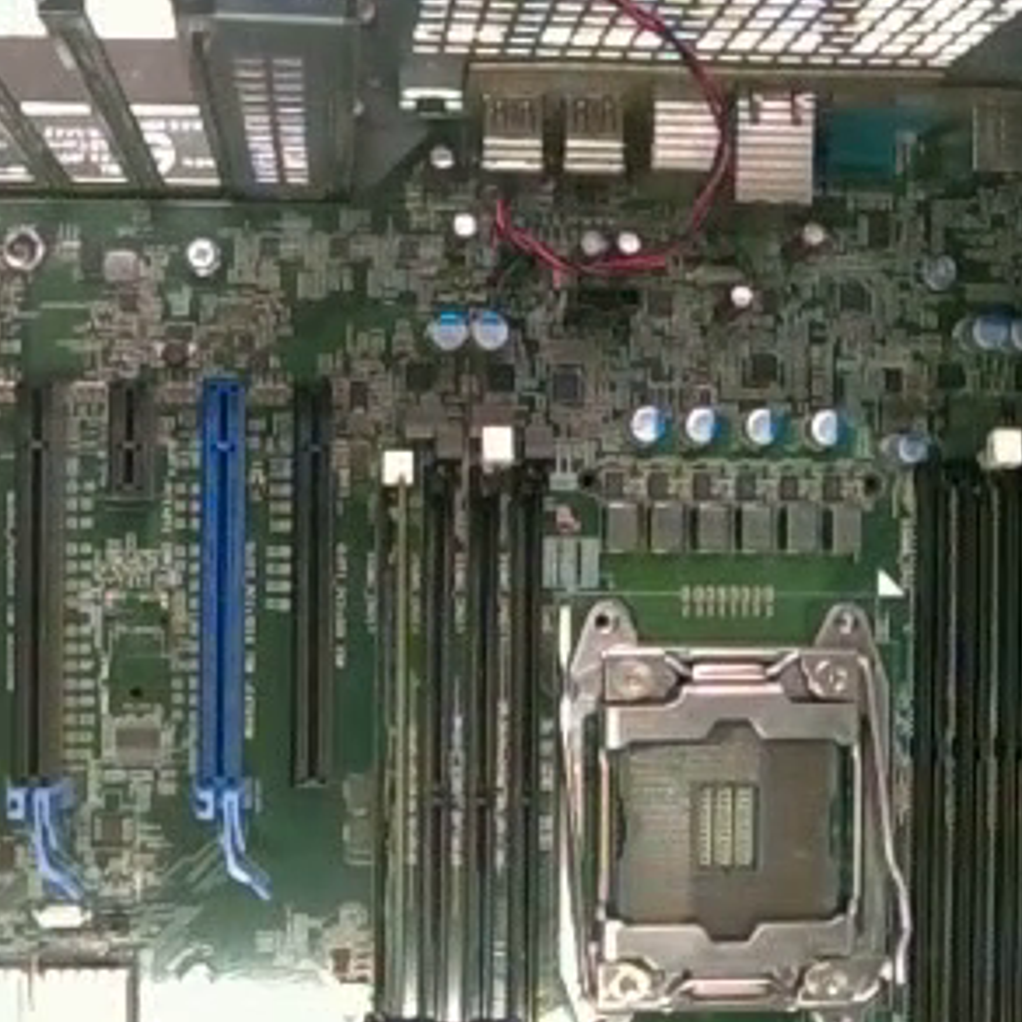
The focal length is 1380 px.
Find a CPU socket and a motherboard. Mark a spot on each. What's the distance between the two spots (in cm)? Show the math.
CPU socket: at (729, 876), depth: about 32.2 cm
Motherboard: at (281, 624), depth: about 32.1 cm
Difference in the image plane: about 12.0 cm
Depth difference = 32.2 - 32.1 = 0.1 cm
Straight-line distance = sqrt(difference in the image plane^2 + depth difference^2) = sqrt(12.0^2 + 0.1^2) = 12.0 cm
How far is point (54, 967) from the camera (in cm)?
31.7
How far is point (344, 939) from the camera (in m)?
0.321
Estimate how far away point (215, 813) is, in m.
0.313
